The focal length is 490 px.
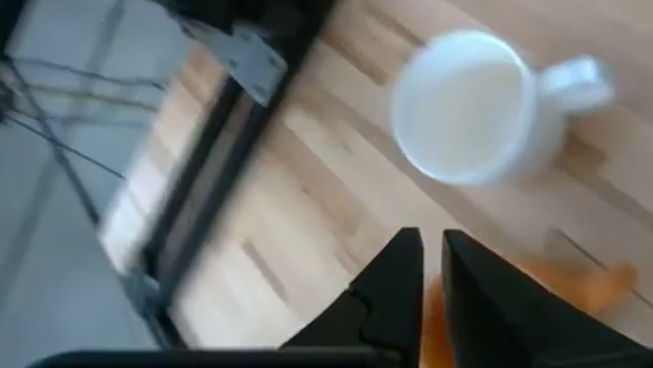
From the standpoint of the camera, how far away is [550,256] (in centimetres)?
31.2

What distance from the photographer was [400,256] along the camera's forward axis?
0.089 meters

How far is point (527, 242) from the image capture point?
0.323 meters

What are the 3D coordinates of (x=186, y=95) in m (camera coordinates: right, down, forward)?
(-0.163, -0.106, 0.596)

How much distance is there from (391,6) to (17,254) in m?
3.378

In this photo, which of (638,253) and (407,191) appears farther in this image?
(407,191)

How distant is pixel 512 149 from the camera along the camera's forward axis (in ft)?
0.806

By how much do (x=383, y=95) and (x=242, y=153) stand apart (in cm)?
17.4

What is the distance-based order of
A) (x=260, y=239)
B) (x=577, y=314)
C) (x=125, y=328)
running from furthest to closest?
(x=125, y=328) → (x=260, y=239) → (x=577, y=314)

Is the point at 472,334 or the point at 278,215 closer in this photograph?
the point at 472,334

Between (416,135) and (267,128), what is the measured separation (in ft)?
0.808

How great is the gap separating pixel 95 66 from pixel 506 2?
103.52 inches

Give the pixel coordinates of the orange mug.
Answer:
(581, 286)

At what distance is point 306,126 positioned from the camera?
0.468 m

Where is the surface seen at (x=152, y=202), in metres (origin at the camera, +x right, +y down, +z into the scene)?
(-0.212, 0.021, 0.630)

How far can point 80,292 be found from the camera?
262.1cm

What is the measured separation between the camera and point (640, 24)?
0.281 m

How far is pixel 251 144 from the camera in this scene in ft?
1.672
